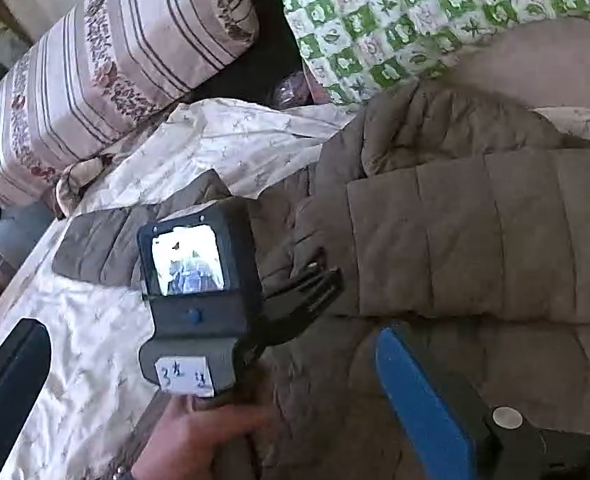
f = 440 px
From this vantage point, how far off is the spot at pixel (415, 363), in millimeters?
105 millimeters
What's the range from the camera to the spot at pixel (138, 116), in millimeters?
760 millimeters
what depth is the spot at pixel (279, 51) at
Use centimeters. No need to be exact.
72 centimeters
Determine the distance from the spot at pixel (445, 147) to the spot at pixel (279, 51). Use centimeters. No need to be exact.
39 centimeters
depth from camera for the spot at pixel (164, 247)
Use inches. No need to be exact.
12 inches
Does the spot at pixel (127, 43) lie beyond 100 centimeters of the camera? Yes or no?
no
